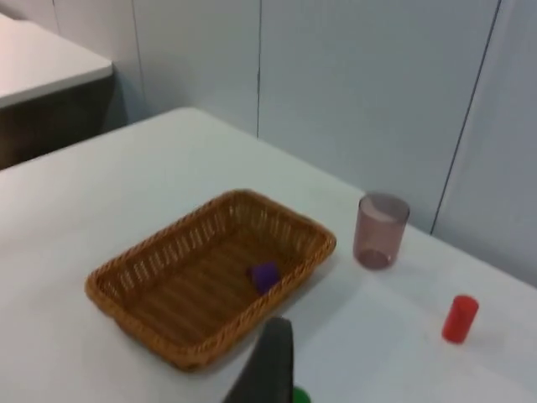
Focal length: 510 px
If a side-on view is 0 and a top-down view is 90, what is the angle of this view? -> 35°
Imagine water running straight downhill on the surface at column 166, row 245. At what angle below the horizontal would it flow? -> 74°
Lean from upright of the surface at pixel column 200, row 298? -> 89°
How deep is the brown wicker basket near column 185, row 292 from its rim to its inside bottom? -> 60 millimetres
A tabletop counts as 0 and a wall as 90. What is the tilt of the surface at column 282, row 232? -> 74°
